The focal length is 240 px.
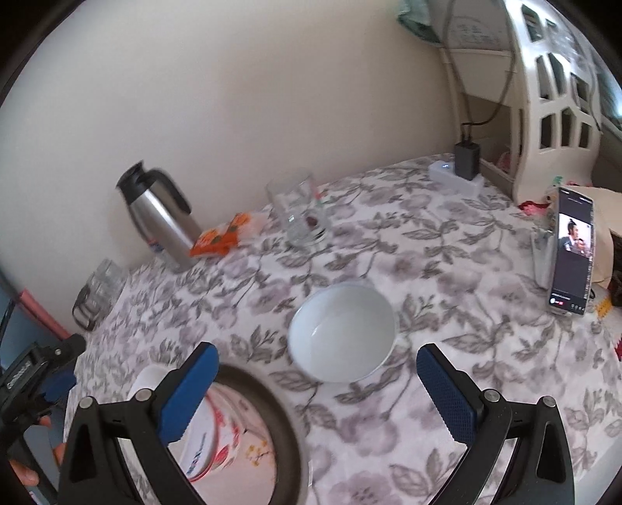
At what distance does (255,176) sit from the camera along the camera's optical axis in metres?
0.534

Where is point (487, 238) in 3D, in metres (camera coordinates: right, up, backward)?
(0.264, 0.054, -0.296)

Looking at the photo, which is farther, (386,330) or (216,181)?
(216,181)

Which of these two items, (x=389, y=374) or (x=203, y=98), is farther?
(x=203, y=98)

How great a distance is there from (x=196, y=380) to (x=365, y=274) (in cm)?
27.7

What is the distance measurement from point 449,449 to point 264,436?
0.608 feet

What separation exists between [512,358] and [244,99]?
0.640 meters

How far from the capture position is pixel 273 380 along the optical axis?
27.4cm

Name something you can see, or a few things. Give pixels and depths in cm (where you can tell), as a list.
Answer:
- charger [466, 155]: 31.8 cm
- white rack [556, 97]
- separate white bowl [342, 331]: 26.5 cm
- phone [572, 253]

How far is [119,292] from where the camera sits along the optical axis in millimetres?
553

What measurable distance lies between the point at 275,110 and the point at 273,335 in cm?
45.8

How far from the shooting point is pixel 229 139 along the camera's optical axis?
0.461 metres

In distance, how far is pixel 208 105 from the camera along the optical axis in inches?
15.52

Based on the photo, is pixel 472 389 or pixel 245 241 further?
pixel 245 241

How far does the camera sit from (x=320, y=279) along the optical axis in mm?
355

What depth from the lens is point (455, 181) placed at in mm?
375

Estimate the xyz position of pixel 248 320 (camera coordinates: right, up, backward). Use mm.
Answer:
(-101, -71, -350)

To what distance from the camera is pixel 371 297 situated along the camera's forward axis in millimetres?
254
